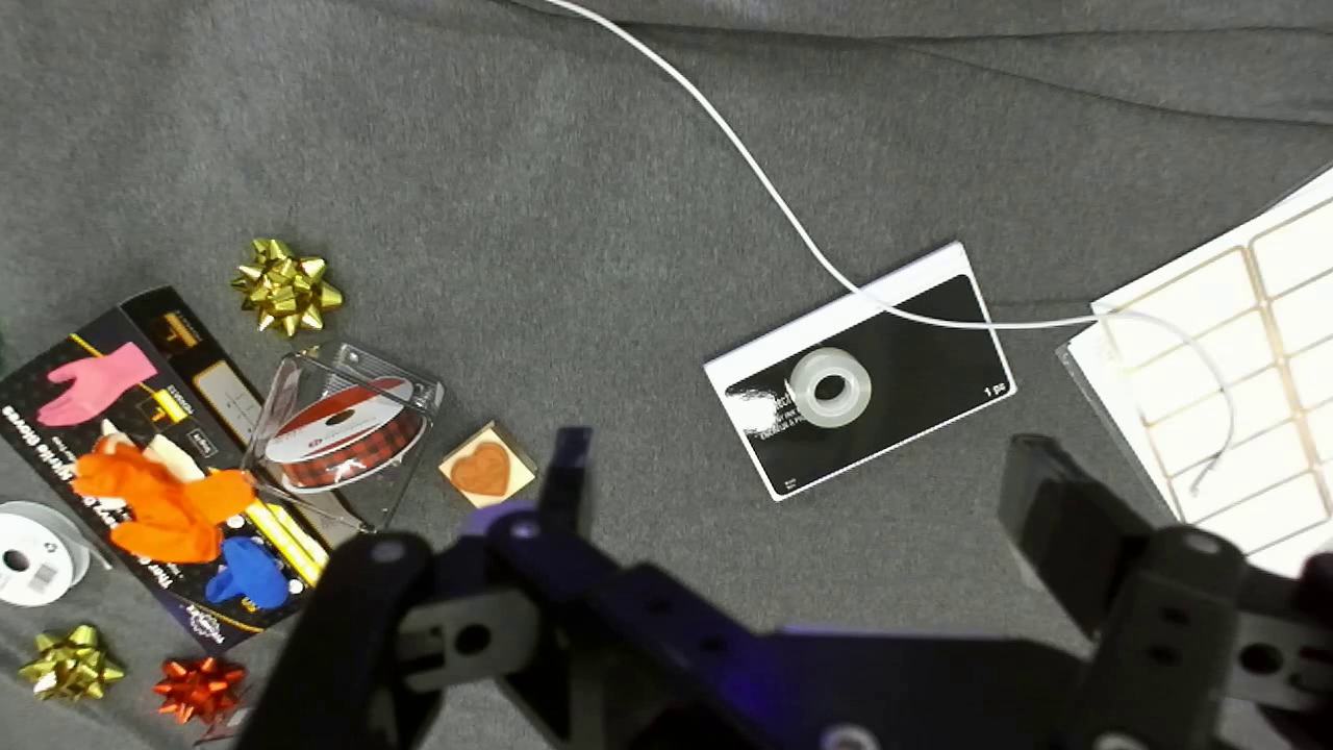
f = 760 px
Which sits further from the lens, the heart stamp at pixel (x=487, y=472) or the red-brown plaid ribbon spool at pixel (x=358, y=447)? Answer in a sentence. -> That would be the heart stamp.
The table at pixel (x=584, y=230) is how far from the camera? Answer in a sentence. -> I'd say 52.4cm.
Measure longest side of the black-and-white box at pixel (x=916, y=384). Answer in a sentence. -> I make the black-and-white box at pixel (x=916, y=384) about 19.5cm.
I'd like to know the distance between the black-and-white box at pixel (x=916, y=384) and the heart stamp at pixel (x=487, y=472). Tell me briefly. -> Straight line: 31.7cm.
